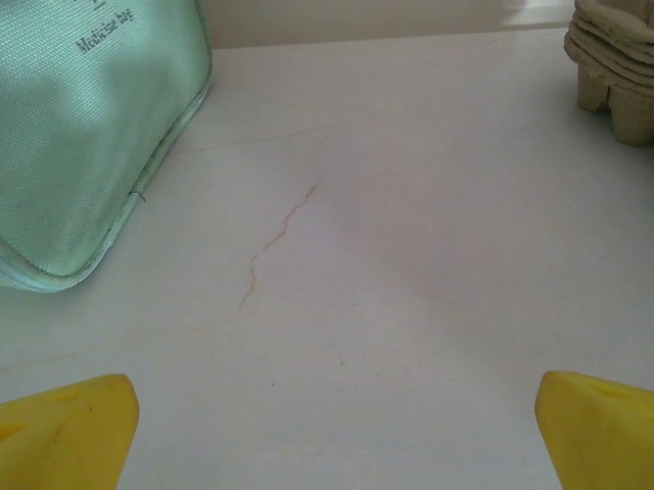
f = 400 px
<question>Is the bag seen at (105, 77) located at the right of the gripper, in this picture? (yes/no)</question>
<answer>No</answer>
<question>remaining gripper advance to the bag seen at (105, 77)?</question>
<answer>Roughly 0.164 m ahead of the tips.</answer>
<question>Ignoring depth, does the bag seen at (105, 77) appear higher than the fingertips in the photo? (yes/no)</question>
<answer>Yes.</answer>
